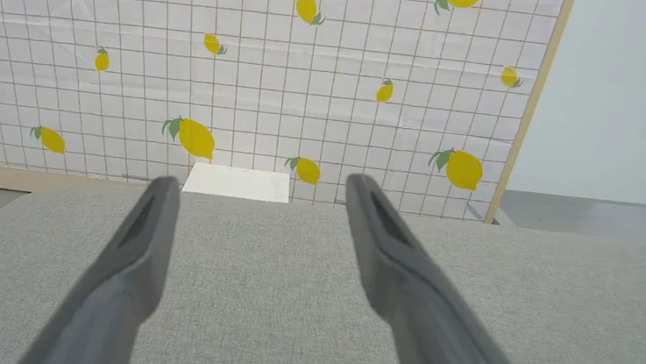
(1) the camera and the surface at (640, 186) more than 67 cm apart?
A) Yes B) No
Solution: A
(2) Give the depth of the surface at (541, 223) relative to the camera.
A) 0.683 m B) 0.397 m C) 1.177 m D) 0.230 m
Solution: C
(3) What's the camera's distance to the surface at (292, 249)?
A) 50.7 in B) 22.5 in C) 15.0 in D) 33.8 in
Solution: C
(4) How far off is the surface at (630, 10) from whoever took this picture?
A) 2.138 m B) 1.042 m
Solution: B
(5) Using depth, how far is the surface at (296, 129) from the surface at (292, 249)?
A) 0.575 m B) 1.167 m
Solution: A
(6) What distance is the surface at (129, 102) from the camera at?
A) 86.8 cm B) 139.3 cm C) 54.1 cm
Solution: A
